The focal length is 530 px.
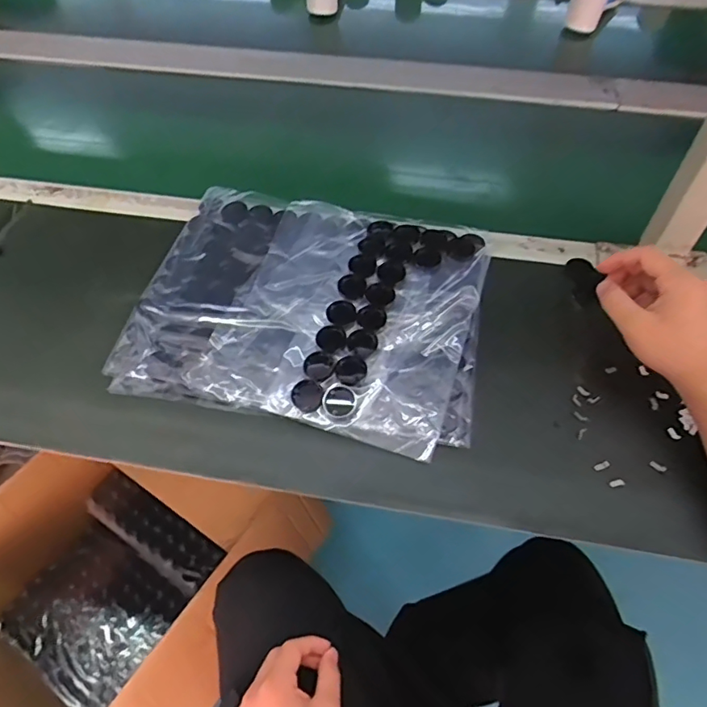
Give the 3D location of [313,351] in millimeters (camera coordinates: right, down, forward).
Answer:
(-39, -2, 515)

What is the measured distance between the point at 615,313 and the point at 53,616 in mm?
1101

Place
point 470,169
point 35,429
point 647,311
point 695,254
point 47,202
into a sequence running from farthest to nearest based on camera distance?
point 470,169 → point 47,202 → point 695,254 → point 35,429 → point 647,311

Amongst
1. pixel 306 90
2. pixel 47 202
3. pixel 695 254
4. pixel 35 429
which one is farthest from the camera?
pixel 306 90

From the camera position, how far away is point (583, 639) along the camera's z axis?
2.062 feet

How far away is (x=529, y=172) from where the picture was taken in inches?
37.65

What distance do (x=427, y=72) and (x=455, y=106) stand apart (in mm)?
78

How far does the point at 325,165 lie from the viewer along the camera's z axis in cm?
96.1

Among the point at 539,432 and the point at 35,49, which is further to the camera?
the point at 35,49

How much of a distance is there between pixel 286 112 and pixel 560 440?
0.747 m

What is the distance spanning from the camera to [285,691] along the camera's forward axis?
0.467 meters

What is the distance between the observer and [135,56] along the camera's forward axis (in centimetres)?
99.7

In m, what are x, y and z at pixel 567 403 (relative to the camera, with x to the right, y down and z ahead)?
(0.203, 0.047, 0.501)

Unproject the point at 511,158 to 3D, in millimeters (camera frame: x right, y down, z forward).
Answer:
(288, -356, 961)

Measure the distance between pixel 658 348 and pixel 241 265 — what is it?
419 millimetres

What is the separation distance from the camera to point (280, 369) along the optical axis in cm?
51.1

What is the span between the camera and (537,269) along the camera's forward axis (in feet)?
1.908

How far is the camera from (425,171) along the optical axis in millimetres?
1113

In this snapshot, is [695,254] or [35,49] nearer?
[695,254]

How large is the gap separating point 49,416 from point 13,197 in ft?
1.109

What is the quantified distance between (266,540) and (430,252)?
22.52 inches

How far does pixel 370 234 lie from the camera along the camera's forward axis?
1.969ft
